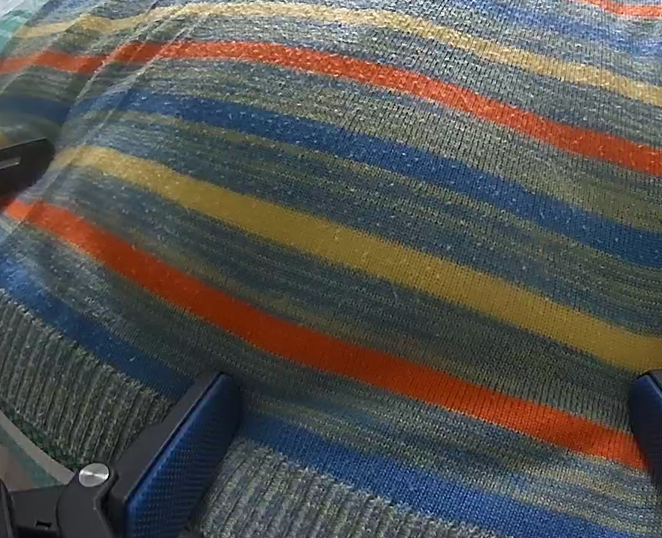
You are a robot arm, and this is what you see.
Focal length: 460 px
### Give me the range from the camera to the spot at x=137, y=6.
I'd say 18.0 cm.

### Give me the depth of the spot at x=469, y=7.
13.4 cm or so.

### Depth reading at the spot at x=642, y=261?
I'd estimate 9.1 cm.

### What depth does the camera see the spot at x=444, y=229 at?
10.0 cm.

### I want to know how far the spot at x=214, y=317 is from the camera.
Its depth is about 10.6 cm.

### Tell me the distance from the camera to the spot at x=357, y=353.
9.7 cm, roughly.

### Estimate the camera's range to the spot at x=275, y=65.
The camera is 13.1 cm from the spot at x=275, y=65.

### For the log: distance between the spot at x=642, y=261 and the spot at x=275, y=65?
That's roughly 11.7 cm.

